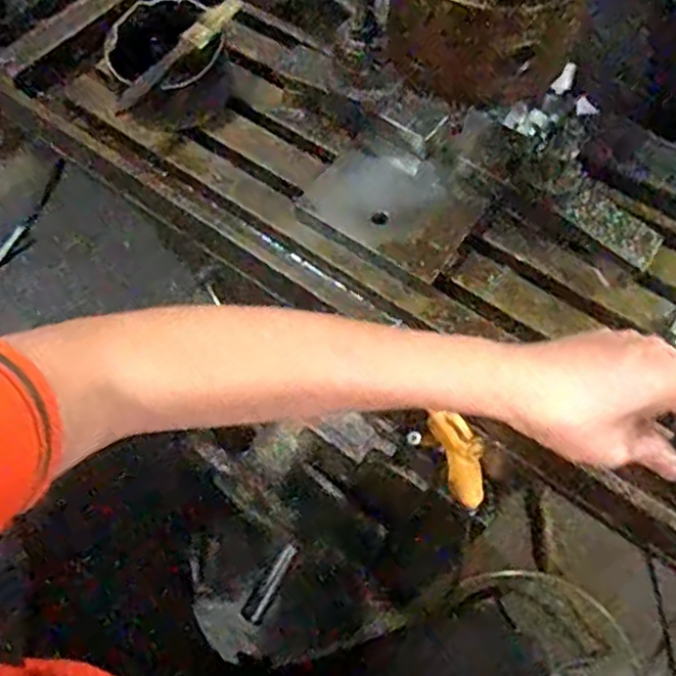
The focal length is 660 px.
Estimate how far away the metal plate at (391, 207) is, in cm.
53.6
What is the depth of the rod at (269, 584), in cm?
63.1
